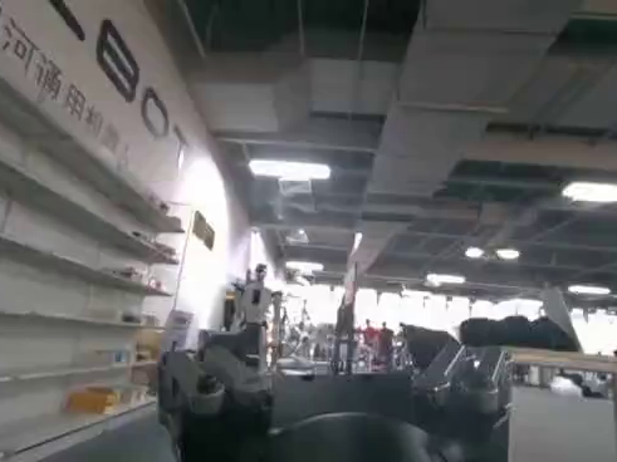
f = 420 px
Prompt: How much distance lies between the spot at pixel (406,171) and the spot at pixel (37,288), point to point? Measure in meters.
Response: around 4.59 m

Prompt: What's the depth of the spot at pixel (130,63) in this frame? Measure in meters.
Response: around 3.55 m

Prompt: Out of the spot at pixel (35,370) and the spot at pixel (406,171), which one is the farther away?
Response: the spot at pixel (406,171)

Prompt: Compute the depth of the spot at pixel (268,64) in camera coordinates. Measure in meters.
Response: around 4.62 m

Prompt: Is the camera closer to the spot at pixel (292,133) than to the spot at pixel (37,288)? Write 1 for yes and 0 for no.
Response: 0

Prompt: Compute the depth of the spot at pixel (53,173) in camera coordinates. Measure in meters.
Response: around 2.50 m

Prompt: how far between the spot at pixel (53,173) and the spot at pixel (292,133)
Measure in meters.
Response: around 3.70 m

Prompt: What is the direct line distance between the spot at pixel (268,64) and the spot at pixel (130,63)? Measure in meters.
Response: around 1.57 m

